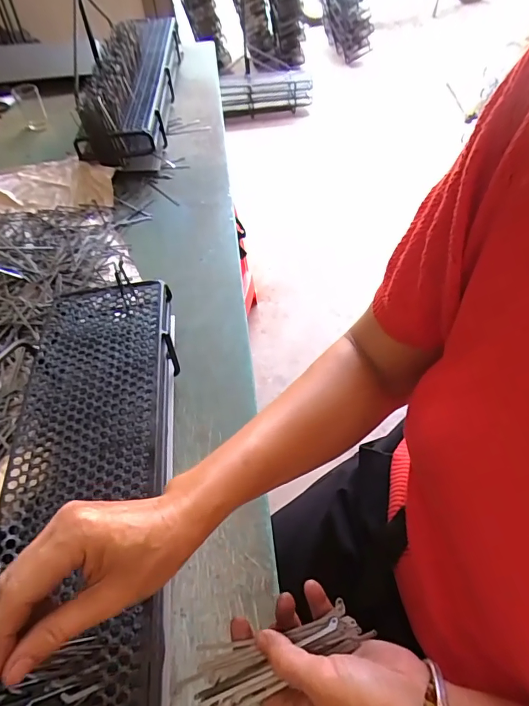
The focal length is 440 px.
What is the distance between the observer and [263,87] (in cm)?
247.9

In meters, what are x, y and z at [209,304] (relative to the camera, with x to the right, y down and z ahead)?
(-0.083, -0.072, 0.654)

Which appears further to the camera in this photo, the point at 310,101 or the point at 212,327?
the point at 310,101

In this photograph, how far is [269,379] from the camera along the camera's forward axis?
1.32 m

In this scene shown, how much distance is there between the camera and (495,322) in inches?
9.85

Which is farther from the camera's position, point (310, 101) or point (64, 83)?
point (310, 101)

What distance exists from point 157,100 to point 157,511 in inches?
36.24

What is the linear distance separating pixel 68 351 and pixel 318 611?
17.36 inches

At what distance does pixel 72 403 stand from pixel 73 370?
0.143ft

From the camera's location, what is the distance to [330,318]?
1.47m

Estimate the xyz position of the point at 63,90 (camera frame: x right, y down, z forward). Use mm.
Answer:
(-510, -665, 1113)

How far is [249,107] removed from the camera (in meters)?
2.37

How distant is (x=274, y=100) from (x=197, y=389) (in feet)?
7.80

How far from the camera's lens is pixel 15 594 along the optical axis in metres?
0.23

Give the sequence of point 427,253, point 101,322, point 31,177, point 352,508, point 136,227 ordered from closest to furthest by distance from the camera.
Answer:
1. point 427,253
2. point 352,508
3. point 101,322
4. point 136,227
5. point 31,177

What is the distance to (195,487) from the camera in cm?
30.7

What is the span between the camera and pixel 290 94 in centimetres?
241.7

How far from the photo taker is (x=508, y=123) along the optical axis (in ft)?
0.74

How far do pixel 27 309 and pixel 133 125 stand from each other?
17.25 inches

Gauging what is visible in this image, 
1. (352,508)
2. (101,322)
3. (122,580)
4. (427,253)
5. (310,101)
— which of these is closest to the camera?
(122,580)

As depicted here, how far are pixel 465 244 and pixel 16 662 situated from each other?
33.5 cm

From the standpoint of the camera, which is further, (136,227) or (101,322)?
(136,227)

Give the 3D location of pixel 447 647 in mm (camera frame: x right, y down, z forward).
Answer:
(140, 225, 335)
